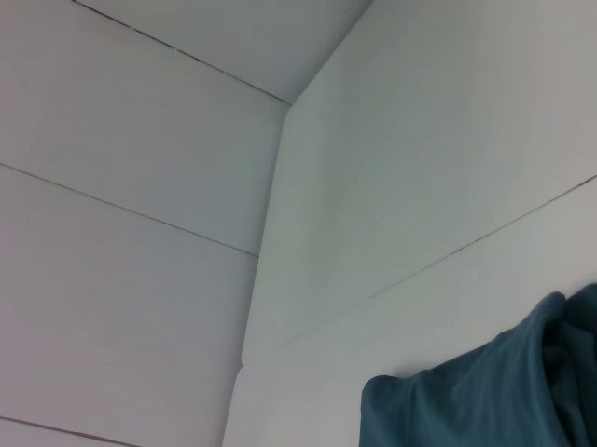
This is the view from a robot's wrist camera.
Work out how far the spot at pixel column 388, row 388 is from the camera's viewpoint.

Estimated at 19.6 in.

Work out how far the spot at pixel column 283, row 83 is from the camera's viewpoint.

Estimated at 48.4 in.

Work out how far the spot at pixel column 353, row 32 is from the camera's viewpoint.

Estimated at 41.3 in.

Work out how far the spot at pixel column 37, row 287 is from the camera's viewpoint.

Estimated at 35.4 in.

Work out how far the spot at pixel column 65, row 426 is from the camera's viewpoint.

Estimated at 33.0 in.

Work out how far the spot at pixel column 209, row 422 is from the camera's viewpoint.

Estimated at 36.7 in.

